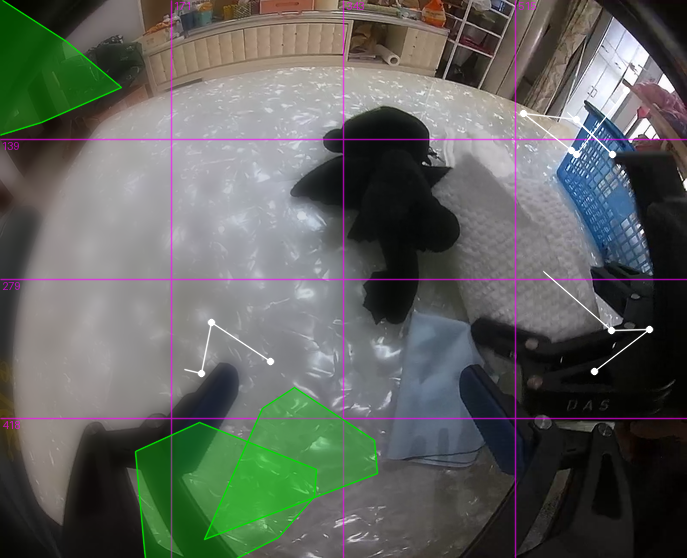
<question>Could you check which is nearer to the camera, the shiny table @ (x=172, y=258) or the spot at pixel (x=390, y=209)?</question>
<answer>The spot at pixel (x=390, y=209).</answer>
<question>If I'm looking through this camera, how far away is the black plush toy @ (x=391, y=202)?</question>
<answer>Close to 133 mm.</answer>
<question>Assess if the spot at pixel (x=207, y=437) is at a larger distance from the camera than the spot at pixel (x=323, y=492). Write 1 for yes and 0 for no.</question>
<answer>0</answer>
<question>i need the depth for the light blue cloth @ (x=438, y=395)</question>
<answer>Roughly 133 mm from the viewpoint.</answer>
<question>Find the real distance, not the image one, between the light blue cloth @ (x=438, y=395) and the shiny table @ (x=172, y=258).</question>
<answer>roughly 191 mm</answer>
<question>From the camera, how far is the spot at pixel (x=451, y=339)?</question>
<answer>It's 141 mm away.</answer>
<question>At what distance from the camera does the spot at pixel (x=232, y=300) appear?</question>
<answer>Around 147 mm.</answer>
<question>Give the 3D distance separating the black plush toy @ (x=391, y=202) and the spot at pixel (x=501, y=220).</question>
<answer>The distance is about 71 mm.</answer>
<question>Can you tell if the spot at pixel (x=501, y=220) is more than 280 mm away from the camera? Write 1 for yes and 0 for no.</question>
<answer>0</answer>
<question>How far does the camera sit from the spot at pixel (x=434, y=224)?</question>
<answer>146 mm, roughly.</answer>
